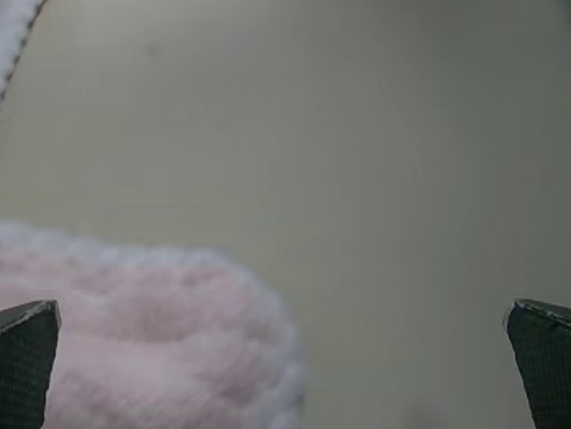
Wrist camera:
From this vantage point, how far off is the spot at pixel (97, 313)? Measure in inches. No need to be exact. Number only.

5

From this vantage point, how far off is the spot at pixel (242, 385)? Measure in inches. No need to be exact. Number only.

5

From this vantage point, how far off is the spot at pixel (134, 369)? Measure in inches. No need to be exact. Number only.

5

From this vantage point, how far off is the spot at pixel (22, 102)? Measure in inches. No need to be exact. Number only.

8

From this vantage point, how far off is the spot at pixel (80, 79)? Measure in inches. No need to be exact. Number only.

8

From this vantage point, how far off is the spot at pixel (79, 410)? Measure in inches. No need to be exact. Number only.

5

